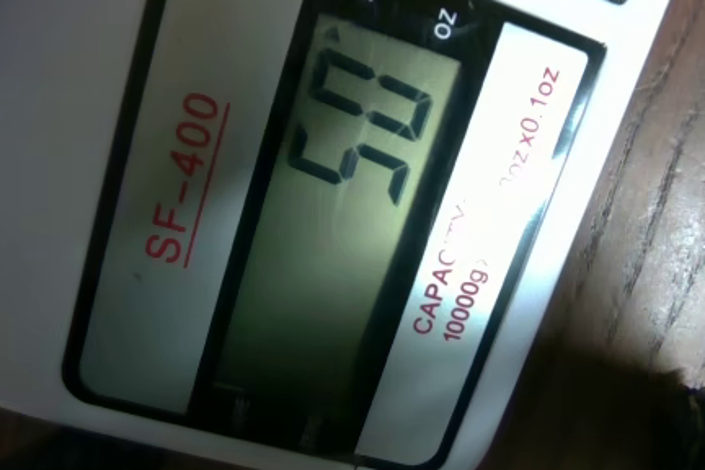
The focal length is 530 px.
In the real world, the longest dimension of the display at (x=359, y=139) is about 2 inches.
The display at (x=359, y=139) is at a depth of 3 inches.
